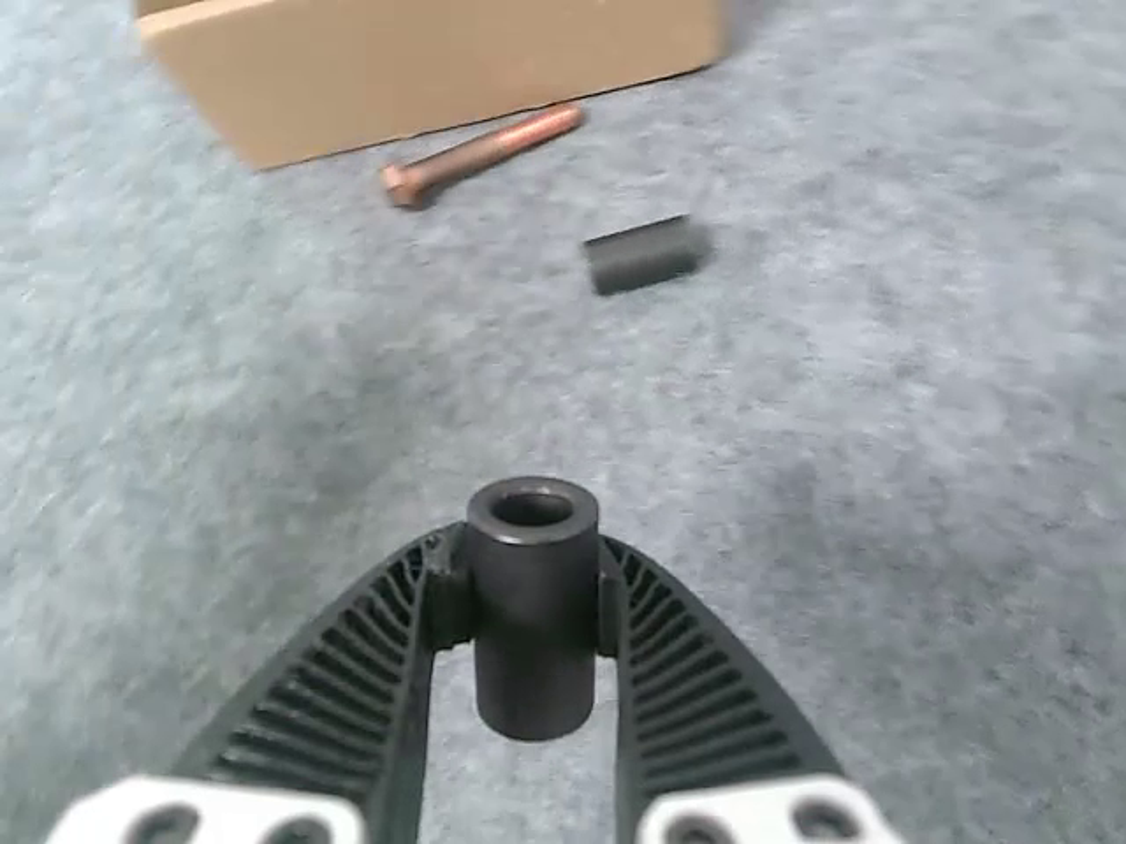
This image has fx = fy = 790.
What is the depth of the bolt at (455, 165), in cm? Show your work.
Actual span ≈ 7.3 cm
Edge pixels: (387, 190), (581, 122)
Apparent span = √((581 − 387)² + (190 − 122)²) = 206 px
Distance = focal length × actual span ÷ apparent span = 790 × 7.3 ÷ 206 = 28.0 cm
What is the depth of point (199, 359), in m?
0.280
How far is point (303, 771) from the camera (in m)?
0.081
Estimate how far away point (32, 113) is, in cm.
35.2
